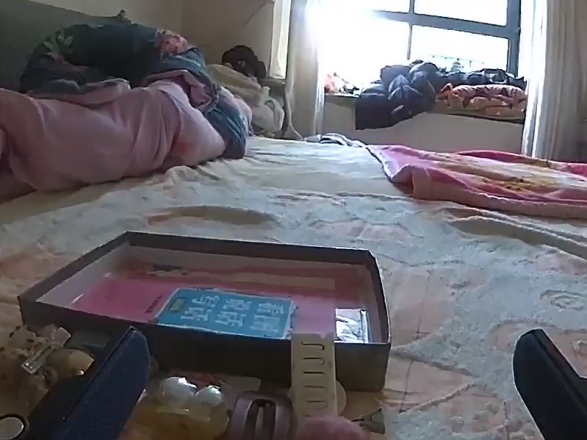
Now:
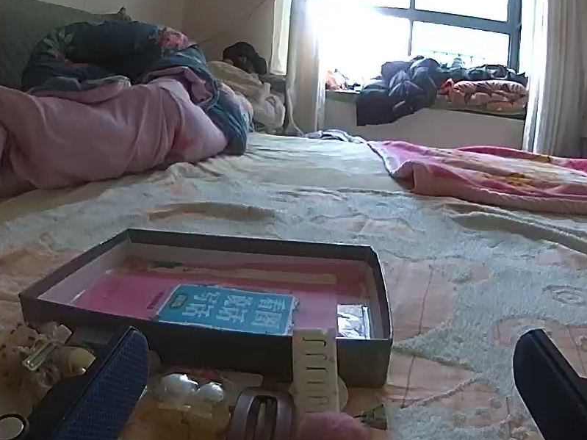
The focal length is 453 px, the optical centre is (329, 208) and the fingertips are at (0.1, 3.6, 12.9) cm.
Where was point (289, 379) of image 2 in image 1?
[287, 383]
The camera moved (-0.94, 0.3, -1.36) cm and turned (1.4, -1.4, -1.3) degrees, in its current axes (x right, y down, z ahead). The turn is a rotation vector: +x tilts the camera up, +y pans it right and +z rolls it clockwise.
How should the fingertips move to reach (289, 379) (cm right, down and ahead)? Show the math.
Match in image 1: (287, 383)
Lens distortion: too large to triangulate
Depth ≈ 30.6 cm
Right of the camera ≈ -2.9 cm
Down from the camera ≈ 12.2 cm
From the fingertips = (right, down, depth) - fingertips = (-2.9, 12.2, 30.6) - (0.1, 3.6, 12.9) = (-3.0, 8.6, 17.7) cm
Would the fingertips close on that exact spot? no
